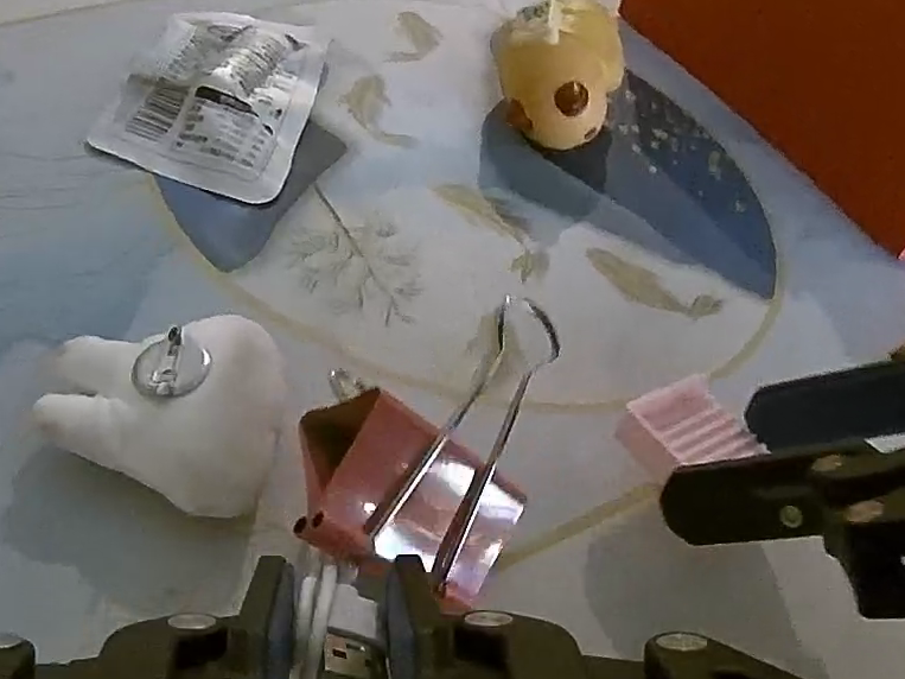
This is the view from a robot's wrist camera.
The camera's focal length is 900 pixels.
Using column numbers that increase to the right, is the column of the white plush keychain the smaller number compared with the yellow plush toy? yes
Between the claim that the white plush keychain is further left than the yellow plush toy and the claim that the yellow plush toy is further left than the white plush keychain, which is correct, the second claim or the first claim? the first claim
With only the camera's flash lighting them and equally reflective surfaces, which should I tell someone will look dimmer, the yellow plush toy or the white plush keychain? the yellow plush toy
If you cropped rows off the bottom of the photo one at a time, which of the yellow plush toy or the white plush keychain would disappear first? the white plush keychain
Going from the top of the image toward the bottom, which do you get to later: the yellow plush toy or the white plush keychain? the white plush keychain
